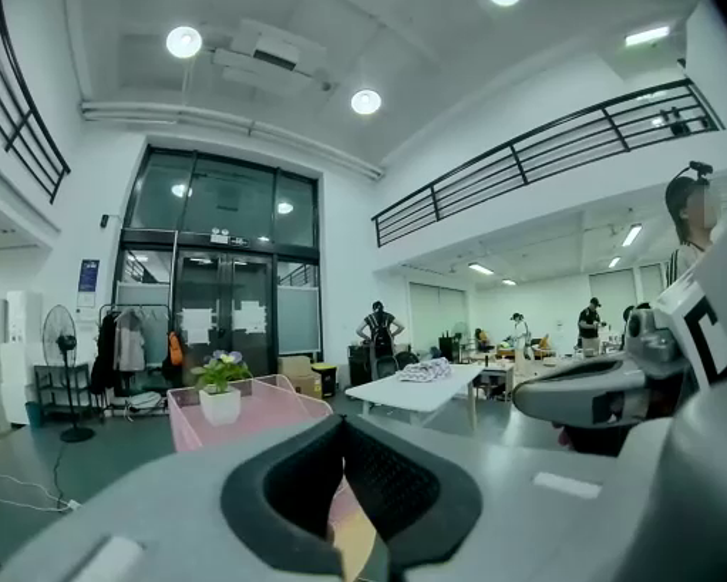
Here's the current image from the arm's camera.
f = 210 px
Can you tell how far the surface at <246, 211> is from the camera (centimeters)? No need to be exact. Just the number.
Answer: 354
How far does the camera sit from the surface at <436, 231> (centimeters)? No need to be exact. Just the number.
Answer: 364
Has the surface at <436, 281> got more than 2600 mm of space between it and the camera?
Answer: yes
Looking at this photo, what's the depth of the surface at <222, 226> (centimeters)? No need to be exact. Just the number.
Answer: 320
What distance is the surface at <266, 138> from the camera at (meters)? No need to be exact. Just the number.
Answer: 3.45
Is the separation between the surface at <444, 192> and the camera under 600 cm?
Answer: yes
